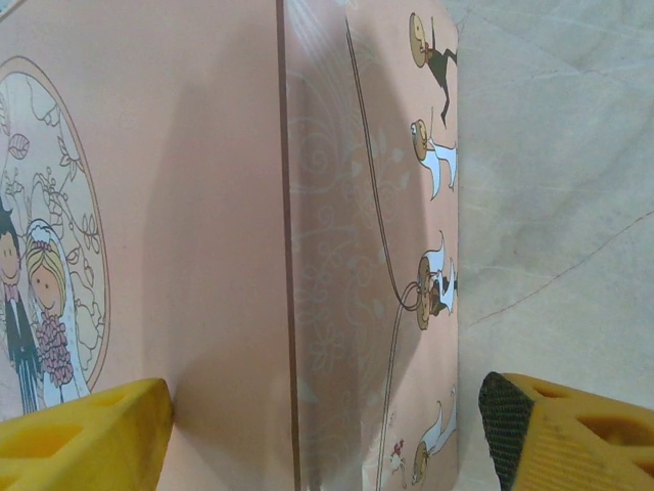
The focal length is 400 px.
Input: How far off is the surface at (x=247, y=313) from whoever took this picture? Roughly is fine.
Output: Relative to the camera, the surface at (x=247, y=313) sits at a depth of 0.07 metres.
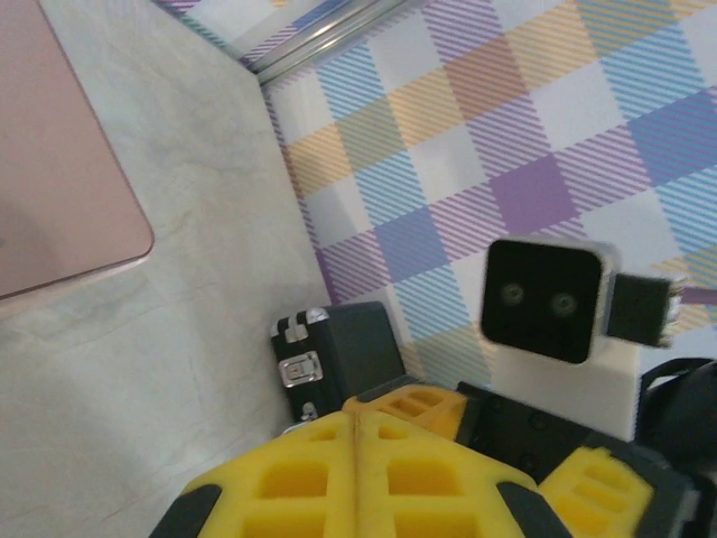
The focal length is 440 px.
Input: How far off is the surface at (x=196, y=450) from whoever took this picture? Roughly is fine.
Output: Relative to the camera, the surface at (x=196, y=450) sits at a depth of 0.31 metres.
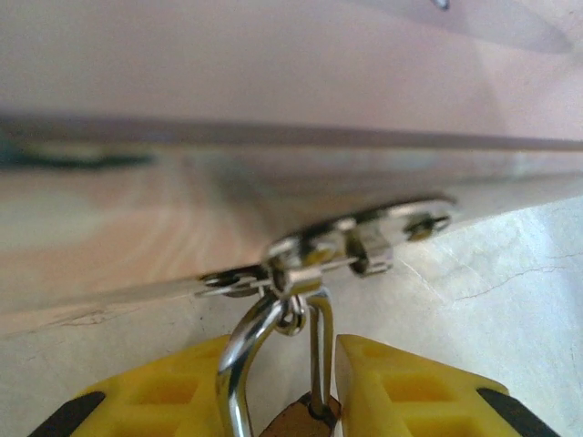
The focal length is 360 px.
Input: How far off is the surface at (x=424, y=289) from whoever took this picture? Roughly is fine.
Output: Relative to the camera, the surface at (x=424, y=289) sits at a depth of 0.15 metres.
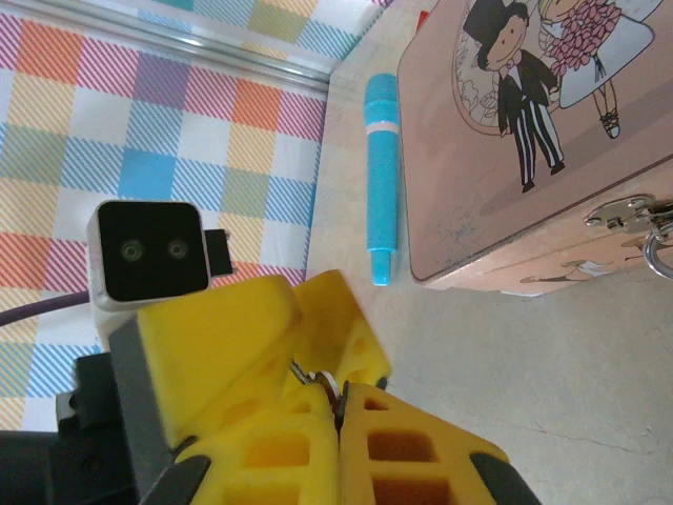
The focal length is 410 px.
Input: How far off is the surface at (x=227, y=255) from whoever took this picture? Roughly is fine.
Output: Relative to the camera, the surface at (x=227, y=255) sits at a depth of 0.19 metres.
